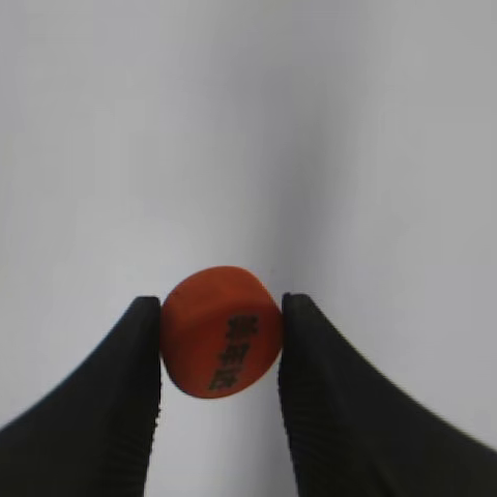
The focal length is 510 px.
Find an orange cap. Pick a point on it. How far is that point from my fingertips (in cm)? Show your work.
Where the fingertips would meet: pixel (223, 336), depth ≈ 12.1 cm
Orange cap: pixel (222, 325), depth ≈ 10.8 cm
Forward = object depth - fingertip depth = 10.8 - 12.1 = -1.3 cm
Right of the fingertips ≈ 0.0 cm
Down from the fingertips ≈ -0.5 cm
Distance = √(forward² + right² + down²) = √((-1.3)² + 0.0² + (-0.5)²) = 1.4 cm
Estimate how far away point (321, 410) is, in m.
0.08
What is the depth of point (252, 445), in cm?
35.5
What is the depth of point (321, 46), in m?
0.36
